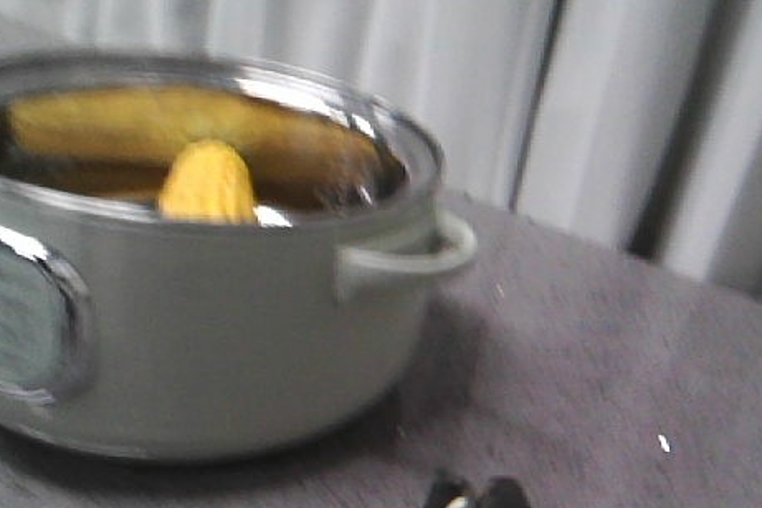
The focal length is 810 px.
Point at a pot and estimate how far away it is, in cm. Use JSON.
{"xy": [119, 330], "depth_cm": 30.6}
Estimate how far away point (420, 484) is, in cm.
39.8
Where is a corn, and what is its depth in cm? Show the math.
Location: (207, 187)
Edges: (167, 178), (249, 182)
Size in the image = sqrt((249 - 167)^2 + (182 - 178)^2) = 82 px
Physical size: about 4.4 cm
Distance = focal length * physical size / size in the image = 810 * 4.4 / 82 = 43.5 cm
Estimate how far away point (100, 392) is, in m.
0.320
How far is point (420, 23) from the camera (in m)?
0.722
